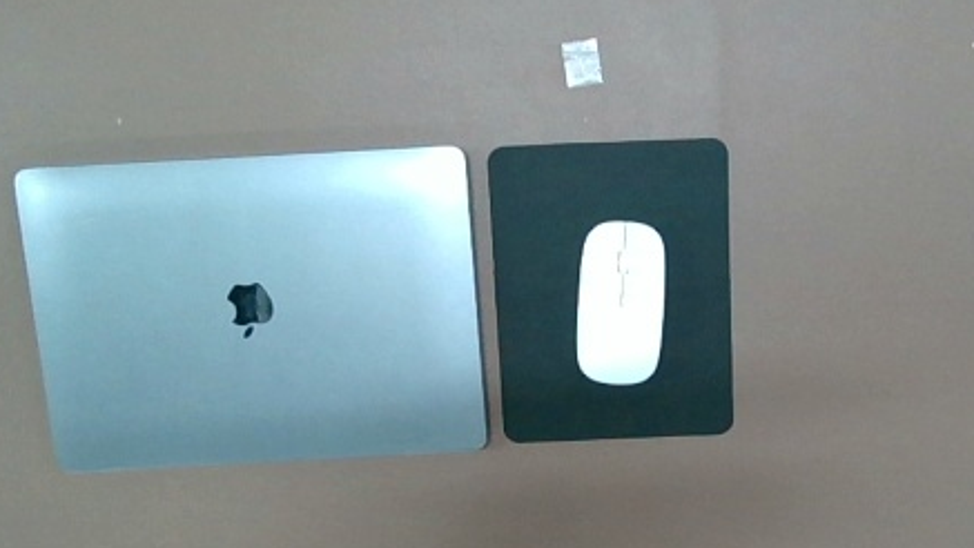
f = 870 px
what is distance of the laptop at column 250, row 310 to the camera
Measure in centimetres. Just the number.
59.0

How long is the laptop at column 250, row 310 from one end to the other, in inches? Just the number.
12.0

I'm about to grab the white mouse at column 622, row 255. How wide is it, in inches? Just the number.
2.3

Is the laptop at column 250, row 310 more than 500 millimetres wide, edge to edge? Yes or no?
No.

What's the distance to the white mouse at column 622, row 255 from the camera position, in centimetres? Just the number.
59.2

